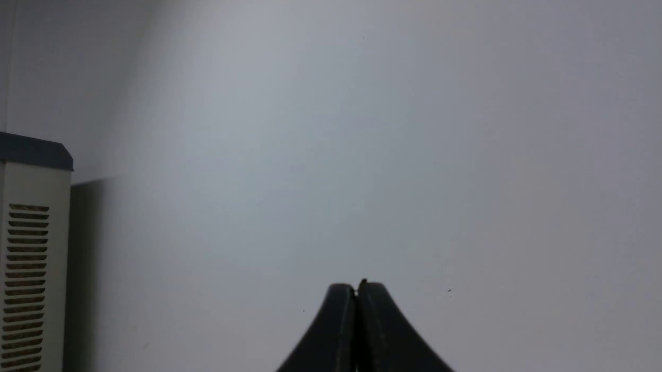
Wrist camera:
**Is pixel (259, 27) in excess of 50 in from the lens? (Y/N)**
N

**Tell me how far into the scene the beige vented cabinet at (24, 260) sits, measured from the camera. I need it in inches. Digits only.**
39.6

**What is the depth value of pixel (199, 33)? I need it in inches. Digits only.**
40.8

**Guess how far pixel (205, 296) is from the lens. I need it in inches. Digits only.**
37.2

